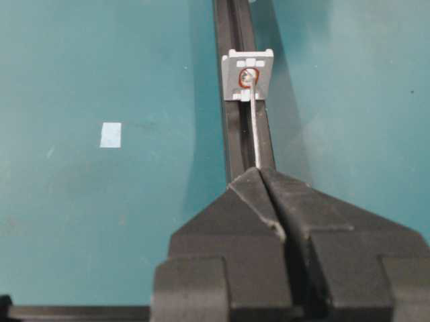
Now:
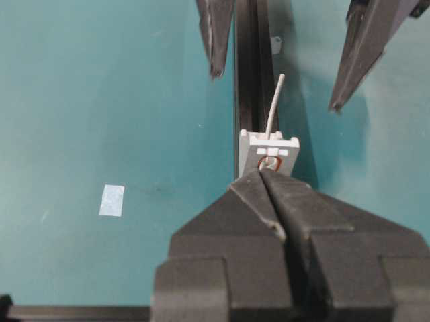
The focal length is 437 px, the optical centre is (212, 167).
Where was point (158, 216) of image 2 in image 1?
[154, 145]
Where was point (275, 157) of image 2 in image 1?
[254, 69]
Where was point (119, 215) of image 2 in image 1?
[119, 146]
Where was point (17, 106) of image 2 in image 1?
[15, 62]
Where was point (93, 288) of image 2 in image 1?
[101, 207]
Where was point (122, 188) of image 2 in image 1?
[119, 124]
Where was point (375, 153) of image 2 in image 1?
[349, 80]
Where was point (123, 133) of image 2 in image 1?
[116, 79]
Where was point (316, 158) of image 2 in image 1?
[295, 88]
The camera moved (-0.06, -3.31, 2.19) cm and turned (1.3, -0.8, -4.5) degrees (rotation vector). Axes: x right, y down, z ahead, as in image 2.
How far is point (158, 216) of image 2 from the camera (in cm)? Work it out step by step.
Same point in image 1: (154, 145)
Lens distortion: small
Corrected for the turn = (154, 145) rotated by (-1.3, 0.8, 4.5) degrees = (162, 151)
Shift in y = 151 - 216 = -65 px
Pixels from centre = 151 - 167 = -16 px
Depth = (focal length · move down - pixels from centre · move ahead) / shift = (437 · (-3.31) - (-16) · 2.19) / (-65) = (-1446.47 - (-35.04)) / (-65) = -1411.43 / (-65) = 21.7 cm
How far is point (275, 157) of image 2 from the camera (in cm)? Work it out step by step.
Same point in image 1: (254, 69)
Lens distortion: small
Corrected for the turn = (254, 69) rotated by (-1.3, 0.8, 4.5) degrees = (267, 83)
Shift in y = 83 - 157 = -74 px
Pixels from centre = 83 - 167 = -84 px
Depth = (focal length · move down - pixels from centre · move ahead) / shift = (437 · (-3.31) - (-84) · 2.19) / (-74) = (-1446.47 - (-183.96)) / (-74) = -1262.51 / (-74) = 17.1 cm
